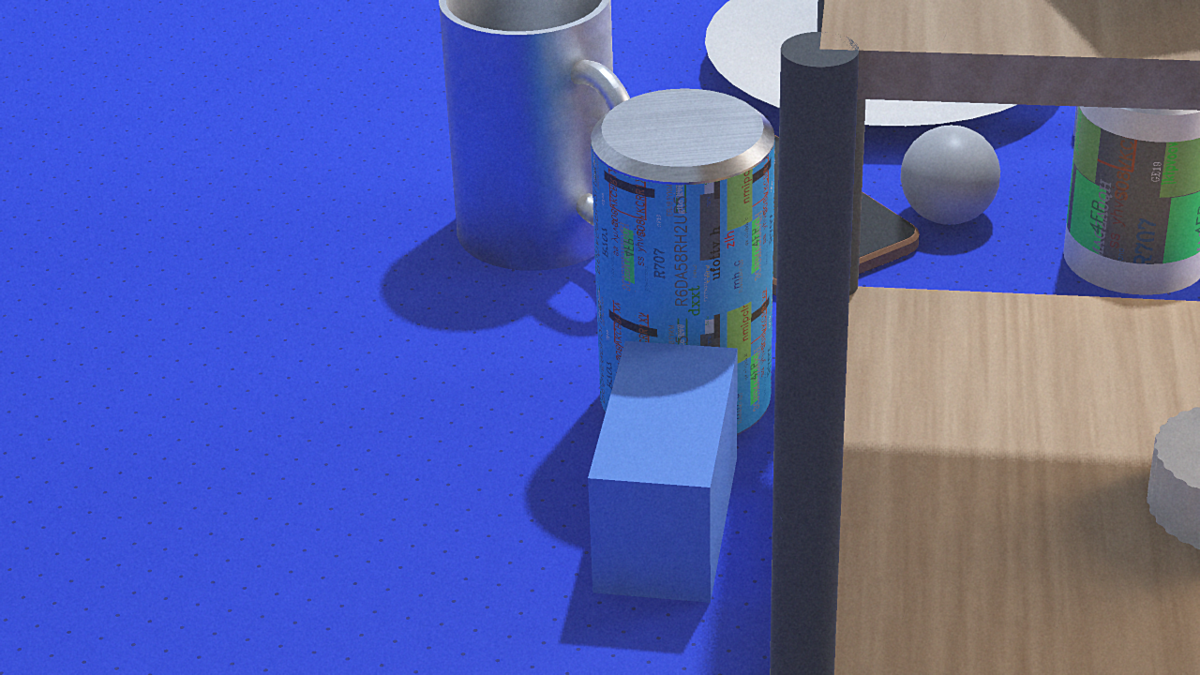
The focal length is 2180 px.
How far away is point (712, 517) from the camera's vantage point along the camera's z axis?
2.418ft

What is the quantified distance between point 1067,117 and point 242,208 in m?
0.387

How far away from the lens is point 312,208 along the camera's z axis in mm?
982

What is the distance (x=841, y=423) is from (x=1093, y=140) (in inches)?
12.67

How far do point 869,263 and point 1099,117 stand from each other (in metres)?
0.114

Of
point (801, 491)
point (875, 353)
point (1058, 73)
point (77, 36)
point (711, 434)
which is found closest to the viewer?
point (1058, 73)

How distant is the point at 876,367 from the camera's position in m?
0.842

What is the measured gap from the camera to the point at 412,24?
1.135 metres

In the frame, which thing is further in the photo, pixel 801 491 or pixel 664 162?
pixel 664 162

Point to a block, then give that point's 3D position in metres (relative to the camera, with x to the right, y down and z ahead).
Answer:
[664,472], at (0.022, 0.045, 0.731)

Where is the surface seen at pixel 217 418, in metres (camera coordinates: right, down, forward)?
(-0.149, 0.032, 0.850)

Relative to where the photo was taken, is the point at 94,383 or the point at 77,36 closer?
the point at 94,383

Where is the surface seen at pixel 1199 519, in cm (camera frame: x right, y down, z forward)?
(20.3, 6.2, 74.0)

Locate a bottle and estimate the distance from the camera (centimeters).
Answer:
[1135, 200], 87.9 centimeters

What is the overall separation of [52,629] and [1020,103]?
0.391 m

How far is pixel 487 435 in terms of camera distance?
83.6 cm

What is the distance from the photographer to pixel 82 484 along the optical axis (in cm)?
81.8

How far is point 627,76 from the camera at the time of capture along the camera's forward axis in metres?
1.079

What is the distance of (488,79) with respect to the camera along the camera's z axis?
2.904ft
